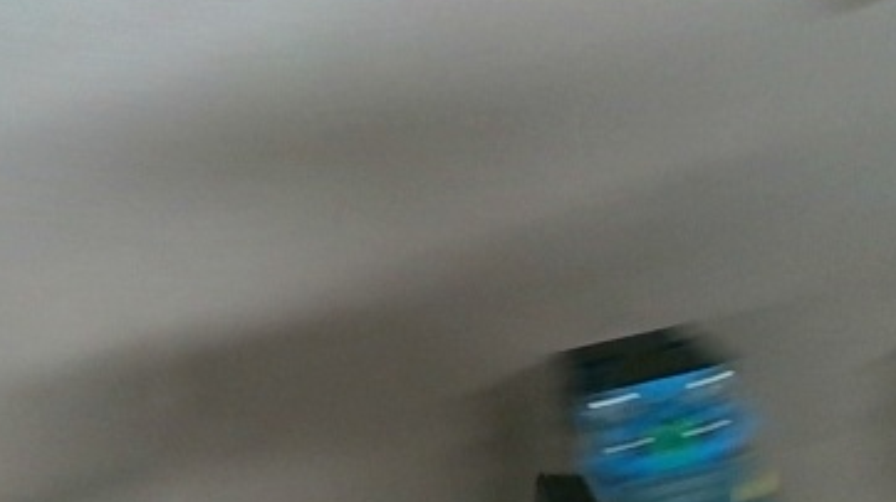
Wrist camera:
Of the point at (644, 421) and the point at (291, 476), the point at (644, 421) is higher.
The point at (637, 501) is 0.03 metres above the table.
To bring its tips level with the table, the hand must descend 0.07 metres.
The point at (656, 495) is 0.03 metres above the table.
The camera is 0.23 metres above the table.
